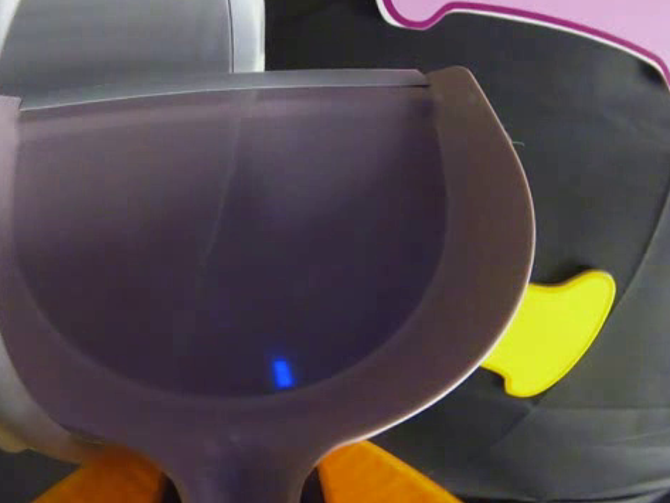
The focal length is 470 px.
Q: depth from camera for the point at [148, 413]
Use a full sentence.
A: The point at [148, 413] appears at a camera distance of 12.1 cm.
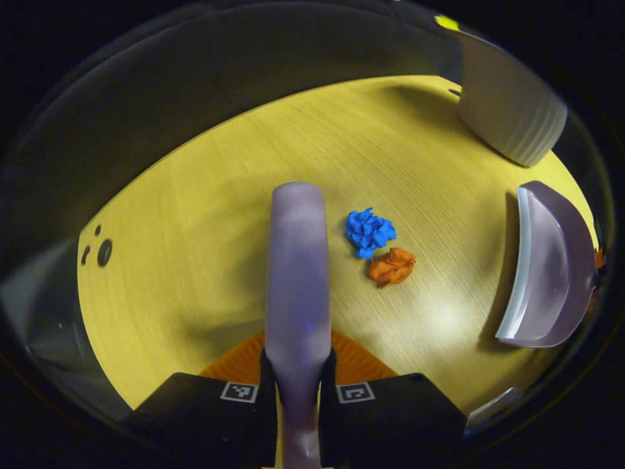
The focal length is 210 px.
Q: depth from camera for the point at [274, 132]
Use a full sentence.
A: The point at [274, 132] appears at a camera distance of 24.4 cm.
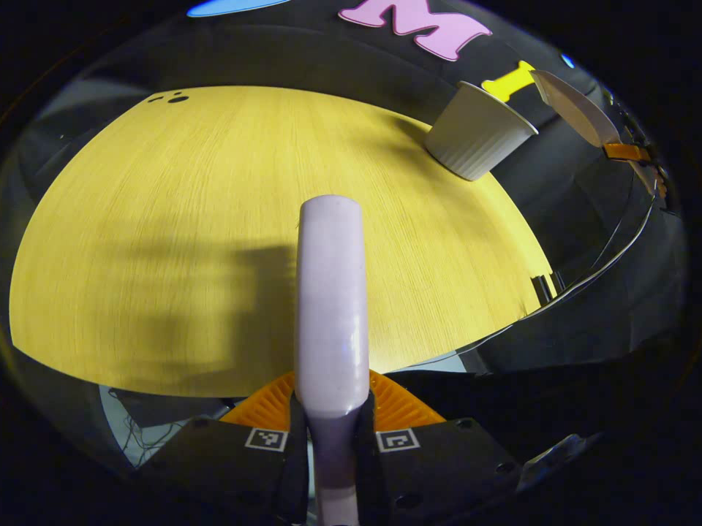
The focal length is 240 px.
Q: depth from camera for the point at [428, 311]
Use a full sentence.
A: The point at [428, 311] appears at a camera distance of 23.6 cm.
